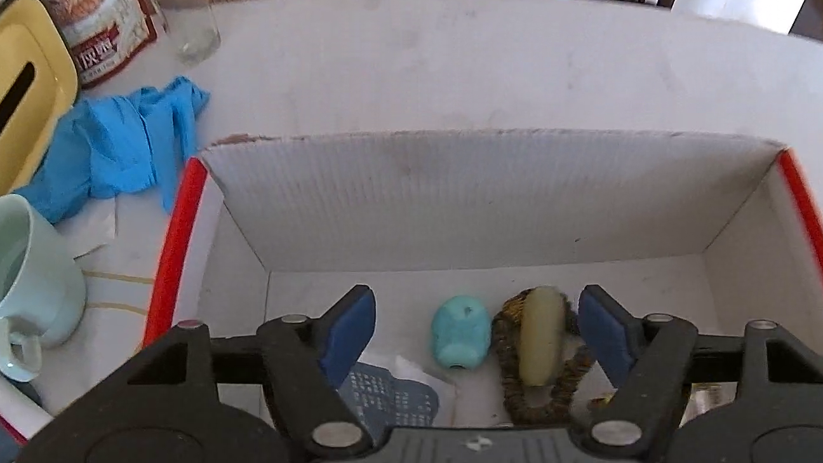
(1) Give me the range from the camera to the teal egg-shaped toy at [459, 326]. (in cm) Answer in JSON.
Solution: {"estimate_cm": 23}
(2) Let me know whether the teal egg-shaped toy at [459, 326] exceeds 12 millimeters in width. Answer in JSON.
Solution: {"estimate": true}
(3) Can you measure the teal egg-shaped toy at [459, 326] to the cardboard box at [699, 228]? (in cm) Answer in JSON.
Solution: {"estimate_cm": 15}
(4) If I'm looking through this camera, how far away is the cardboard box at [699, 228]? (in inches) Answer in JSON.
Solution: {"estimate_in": 10}
